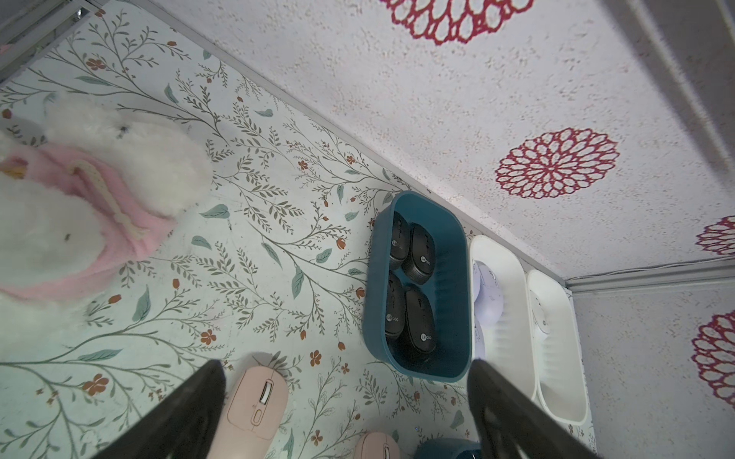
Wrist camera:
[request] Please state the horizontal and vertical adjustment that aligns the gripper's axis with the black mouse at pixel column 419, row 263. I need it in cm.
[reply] You'd move 11.5 centimeters right and 15.1 centimeters down.
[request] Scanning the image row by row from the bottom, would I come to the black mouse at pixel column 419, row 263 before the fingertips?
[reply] No.
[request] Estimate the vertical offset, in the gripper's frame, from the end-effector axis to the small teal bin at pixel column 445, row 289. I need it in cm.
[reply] Shift 19.6 centimeters down.
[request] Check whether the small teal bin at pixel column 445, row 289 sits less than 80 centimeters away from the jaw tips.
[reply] yes
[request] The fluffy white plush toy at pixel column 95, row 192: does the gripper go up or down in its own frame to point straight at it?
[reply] You'd move up.
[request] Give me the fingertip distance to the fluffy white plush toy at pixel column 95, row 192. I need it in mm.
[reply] It measures 213 millimeters.
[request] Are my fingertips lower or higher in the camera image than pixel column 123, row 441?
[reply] The fingertips are higher in the camera image.
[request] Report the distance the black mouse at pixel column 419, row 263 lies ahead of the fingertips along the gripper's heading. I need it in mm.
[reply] 288 millimeters in the pointing direction.
